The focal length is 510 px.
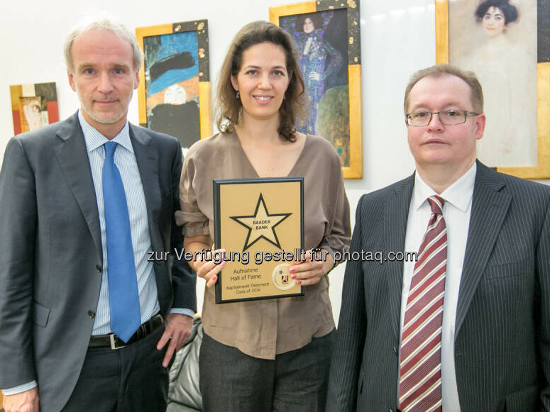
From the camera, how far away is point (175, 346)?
1.89 metres

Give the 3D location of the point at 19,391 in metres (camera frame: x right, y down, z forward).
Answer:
(-0.81, 0.59, 1.64)

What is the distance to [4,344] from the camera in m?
1.63

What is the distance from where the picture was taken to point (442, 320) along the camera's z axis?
4.39 ft

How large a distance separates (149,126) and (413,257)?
2612 mm

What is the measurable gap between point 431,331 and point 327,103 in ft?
6.26

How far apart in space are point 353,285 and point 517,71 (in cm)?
164

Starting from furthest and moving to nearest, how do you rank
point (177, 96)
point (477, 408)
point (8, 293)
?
point (177, 96) > point (8, 293) > point (477, 408)

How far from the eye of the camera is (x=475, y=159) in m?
1.49

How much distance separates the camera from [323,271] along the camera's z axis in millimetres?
1742

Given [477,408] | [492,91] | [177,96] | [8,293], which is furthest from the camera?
[177,96]

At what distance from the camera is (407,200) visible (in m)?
1.52

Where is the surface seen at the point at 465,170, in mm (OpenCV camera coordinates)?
(548, -102, 1443)

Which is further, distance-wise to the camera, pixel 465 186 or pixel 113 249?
pixel 113 249

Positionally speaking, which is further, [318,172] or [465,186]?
[318,172]

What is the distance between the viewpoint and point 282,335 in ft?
5.54

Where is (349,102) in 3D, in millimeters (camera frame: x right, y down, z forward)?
(435, -604, 2931)

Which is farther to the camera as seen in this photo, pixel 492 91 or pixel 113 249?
pixel 492 91

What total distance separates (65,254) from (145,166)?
1.35 ft

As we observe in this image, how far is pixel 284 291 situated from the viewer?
1.67m

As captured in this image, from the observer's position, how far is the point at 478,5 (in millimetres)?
2555

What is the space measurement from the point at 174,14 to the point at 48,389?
2.62 meters

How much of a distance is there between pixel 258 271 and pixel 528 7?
1.95m
